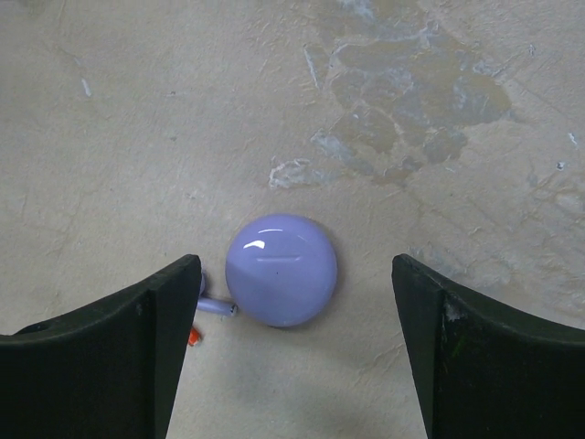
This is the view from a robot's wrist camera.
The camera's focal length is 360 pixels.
What's the camera depth reading for the surface at (492, 205)? Roughly is fine.
About 16 centimeters.

Camera distance of the surface at (172, 421)? Roughly is fine.
About 18 centimeters.

Depth-wise, which is further back, the surface at (90, 131) or the surface at (490, 338)?
The surface at (90, 131).

